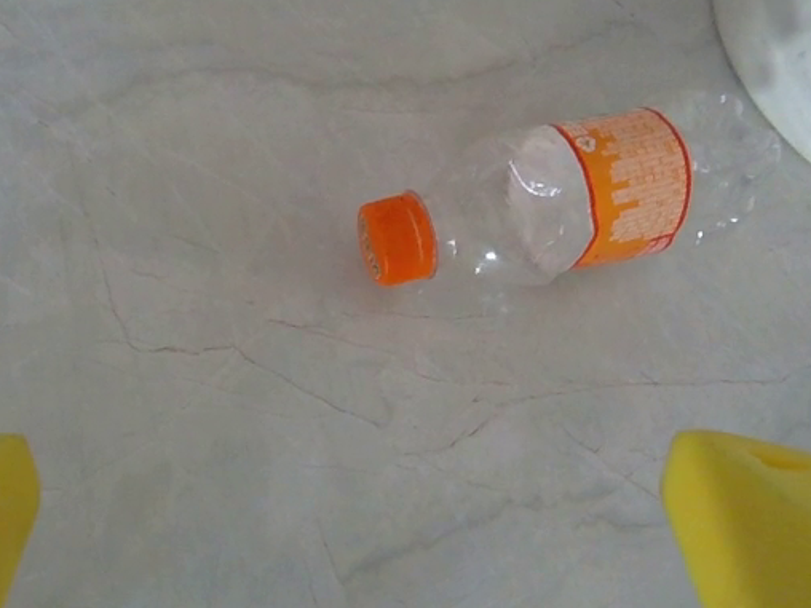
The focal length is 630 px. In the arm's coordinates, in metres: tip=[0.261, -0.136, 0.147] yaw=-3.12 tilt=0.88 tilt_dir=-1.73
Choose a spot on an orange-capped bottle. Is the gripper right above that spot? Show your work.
Orange-capped bottle: pixel (561, 200)
Spot straight below the gripper: (265, 484)
Error right in the picture ≈ 0.089 m
Error up in the picture ≈ 0.086 m
Picture right, in the arm's axes = (cos(yaw), sin(yaw)) = (cos(-3.12), sin(-3.12)) = (-1.000, -0.022)
Picture up, in the arm's axes = (-sin(yaw), cos(yaw)) = (0.022, -1.000)
Move = error right · picture right + error up · picture up = 0.089 · (-1.000, -0.022) + 0.086 · (0.022, -1.000) = (-0.087, -0.088) m
Target = tip + move = (0.261, -0.136) + (-0.087, -0.088) = (0.174, -0.224) m
Length of the move = √((-0.087)² + (-0.088)²) = 0.124 m
Lined up (within 0.02 m)? 0.124 ≥ 0.02, so no
